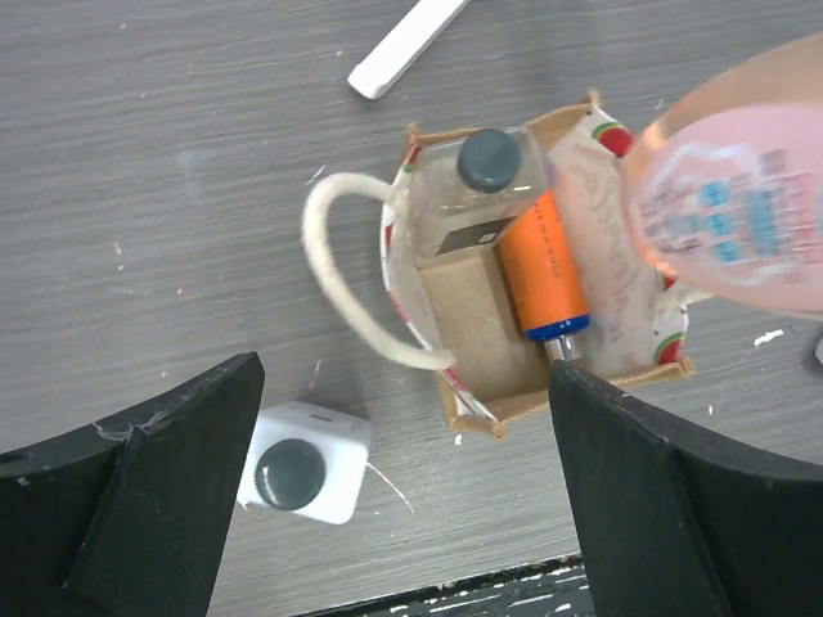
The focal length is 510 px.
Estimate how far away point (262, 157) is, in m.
0.459
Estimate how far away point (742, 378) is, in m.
0.464
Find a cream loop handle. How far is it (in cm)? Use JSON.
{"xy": [338, 185], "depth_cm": 24.3}
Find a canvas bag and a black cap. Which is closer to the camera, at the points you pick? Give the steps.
Canvas bag: at (455, 305), depth: about 45.2 cm
Black cap: at (490, 153), depth: about 28.3 cm
Compare the depths: 28.3 < 45.2
Closer: black cap
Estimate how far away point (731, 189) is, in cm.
16.2
